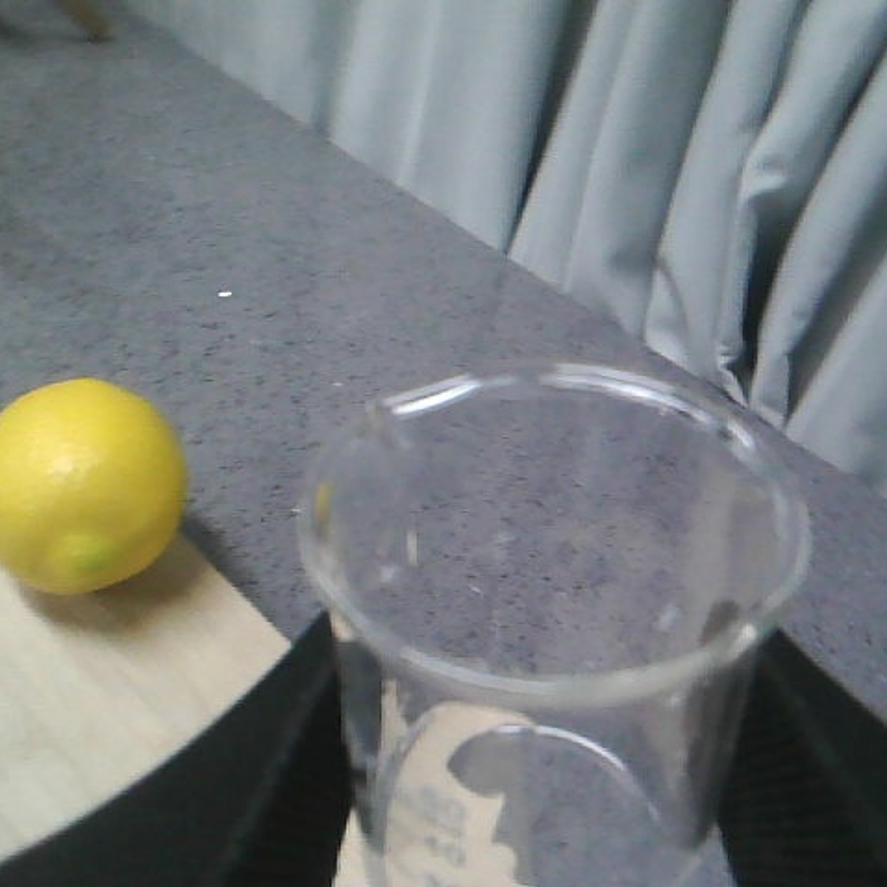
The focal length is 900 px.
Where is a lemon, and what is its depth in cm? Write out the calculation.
Position in the image: (78, 482)
Endpoints: (46, 385), (112, 584)
Size in the image = √((112 − 46)² + (584 − 385)²) = 210 px
Physical size ≈ 7.1 cm
Distance = focal length × physical size / size in the image = 900 × 7.1 / 210 = 30.4 cm
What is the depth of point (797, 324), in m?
0.511
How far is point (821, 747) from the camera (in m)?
0.082
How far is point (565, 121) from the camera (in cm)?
56.9
